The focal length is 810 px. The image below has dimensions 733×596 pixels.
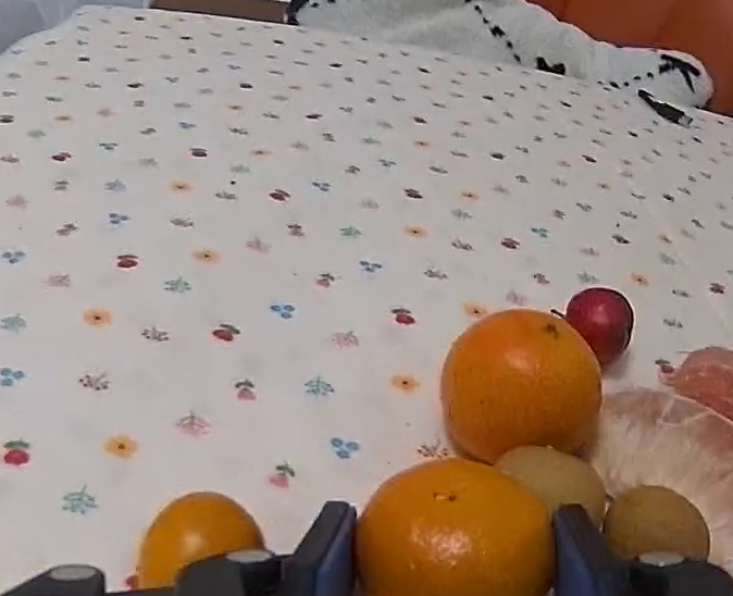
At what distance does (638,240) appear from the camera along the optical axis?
0.331m

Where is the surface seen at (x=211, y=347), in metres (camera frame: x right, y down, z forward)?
(-0.043, 0.013, 0.221)

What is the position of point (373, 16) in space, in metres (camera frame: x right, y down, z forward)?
(0.003, -0.298, 0.826)

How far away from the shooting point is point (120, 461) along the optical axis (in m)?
0.180

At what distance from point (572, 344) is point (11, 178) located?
0.681ft

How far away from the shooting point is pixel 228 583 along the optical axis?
0.315ft

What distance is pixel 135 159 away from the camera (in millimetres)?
307

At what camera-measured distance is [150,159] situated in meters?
0.308

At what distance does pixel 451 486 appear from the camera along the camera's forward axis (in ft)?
0.458

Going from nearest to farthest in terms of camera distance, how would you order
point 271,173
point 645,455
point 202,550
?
point 202,550 → point 645,455 → point 271,173

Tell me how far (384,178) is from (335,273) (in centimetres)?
8.0

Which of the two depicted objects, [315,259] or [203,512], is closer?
[203,512]

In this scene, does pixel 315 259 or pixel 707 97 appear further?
pixel 707 97

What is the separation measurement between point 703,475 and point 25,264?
204 millimetres

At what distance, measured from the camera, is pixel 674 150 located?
1.469 ft

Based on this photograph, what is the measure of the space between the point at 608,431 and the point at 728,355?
46mm

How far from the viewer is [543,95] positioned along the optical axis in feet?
1.573

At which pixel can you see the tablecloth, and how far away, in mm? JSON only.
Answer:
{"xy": [207, 215], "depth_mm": 280}
